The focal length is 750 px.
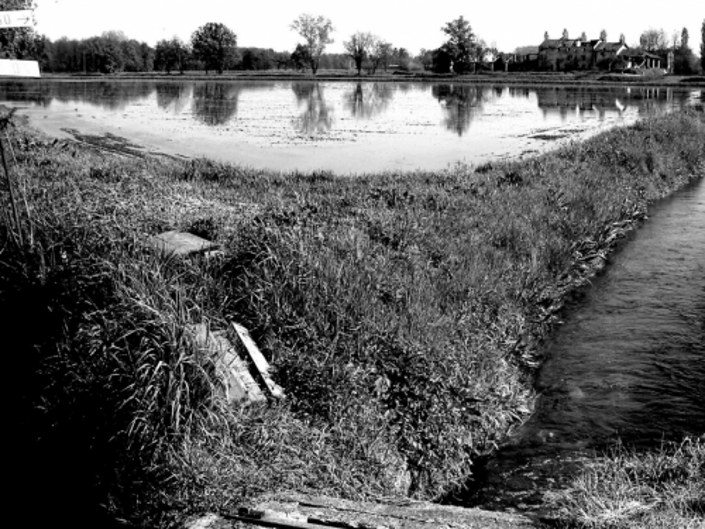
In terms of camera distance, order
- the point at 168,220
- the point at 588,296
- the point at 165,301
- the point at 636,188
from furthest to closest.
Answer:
the point at 636,188 → the point at 588,296 → the point at 168,220 → the point at 165,301

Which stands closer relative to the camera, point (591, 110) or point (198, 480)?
point (198, 480)

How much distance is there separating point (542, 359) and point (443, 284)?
6.34 ft

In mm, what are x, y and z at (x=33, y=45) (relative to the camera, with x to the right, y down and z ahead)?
(-17430, -11923, 40510)

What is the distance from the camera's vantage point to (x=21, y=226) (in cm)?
915

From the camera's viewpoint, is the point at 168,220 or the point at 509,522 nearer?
the point at 509,522

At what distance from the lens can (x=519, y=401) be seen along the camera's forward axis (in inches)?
332

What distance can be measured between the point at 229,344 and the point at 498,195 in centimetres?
865

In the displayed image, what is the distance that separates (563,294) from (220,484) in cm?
837

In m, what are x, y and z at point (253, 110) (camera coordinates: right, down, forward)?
(-6.24, -9.63, 46.87)

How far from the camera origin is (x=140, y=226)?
9.71 meters

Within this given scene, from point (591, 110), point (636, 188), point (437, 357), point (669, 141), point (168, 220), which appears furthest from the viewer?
point (591, 110)

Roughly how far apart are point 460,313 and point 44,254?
485 cm

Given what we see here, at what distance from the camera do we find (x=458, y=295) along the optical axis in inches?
361

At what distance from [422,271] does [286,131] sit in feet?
81.1

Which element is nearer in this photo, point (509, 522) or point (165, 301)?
point (509, 522)

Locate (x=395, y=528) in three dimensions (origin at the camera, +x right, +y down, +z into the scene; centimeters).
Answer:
(27, 165, 468)

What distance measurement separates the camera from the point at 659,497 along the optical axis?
5263mm

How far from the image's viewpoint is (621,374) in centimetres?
942

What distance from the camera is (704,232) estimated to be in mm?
16814

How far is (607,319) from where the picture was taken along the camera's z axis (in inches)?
449

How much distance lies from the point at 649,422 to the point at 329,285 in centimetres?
381

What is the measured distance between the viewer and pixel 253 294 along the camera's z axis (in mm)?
7336
